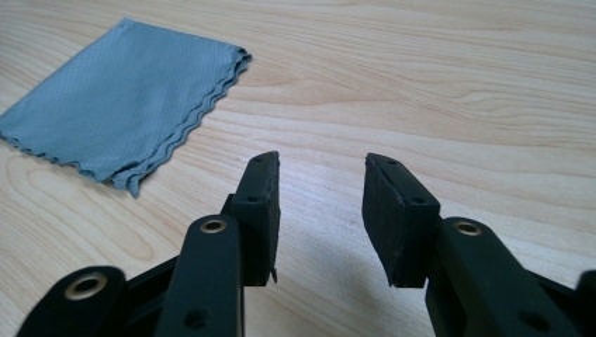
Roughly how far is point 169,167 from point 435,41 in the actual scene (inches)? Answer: 7.3
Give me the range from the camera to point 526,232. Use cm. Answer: 12.3
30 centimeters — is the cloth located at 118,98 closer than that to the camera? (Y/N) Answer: Y
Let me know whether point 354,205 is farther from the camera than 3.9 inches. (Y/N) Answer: Y
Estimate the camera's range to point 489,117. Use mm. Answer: 160
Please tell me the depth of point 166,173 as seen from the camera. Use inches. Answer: 6.4
